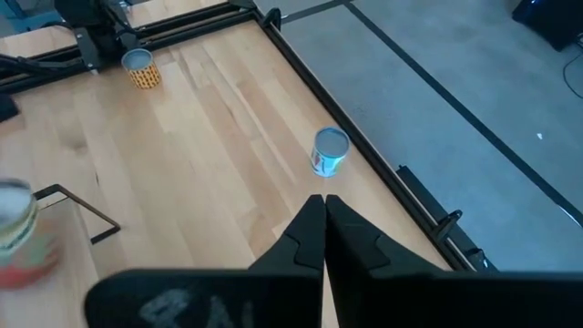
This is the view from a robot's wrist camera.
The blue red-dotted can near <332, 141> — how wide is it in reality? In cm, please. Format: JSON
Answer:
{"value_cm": 5.8}
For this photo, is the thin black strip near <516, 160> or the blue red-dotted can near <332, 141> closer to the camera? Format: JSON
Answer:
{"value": "blue red-dotted can"}
